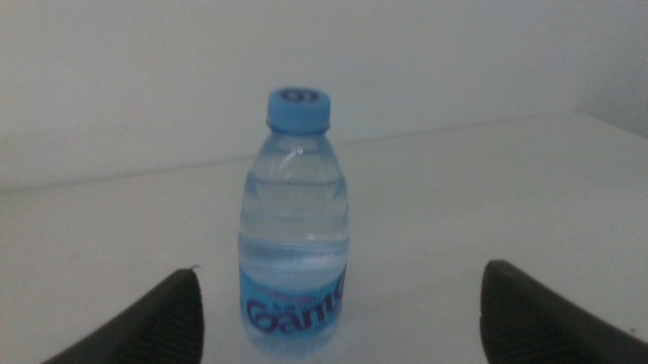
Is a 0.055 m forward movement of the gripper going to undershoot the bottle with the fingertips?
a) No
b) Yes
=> b)
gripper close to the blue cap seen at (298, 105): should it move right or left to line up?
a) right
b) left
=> b)
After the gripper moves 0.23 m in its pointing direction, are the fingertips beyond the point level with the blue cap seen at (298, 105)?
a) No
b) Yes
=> b)
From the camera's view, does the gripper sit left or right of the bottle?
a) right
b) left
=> a)
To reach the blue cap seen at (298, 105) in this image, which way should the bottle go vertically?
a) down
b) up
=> b)
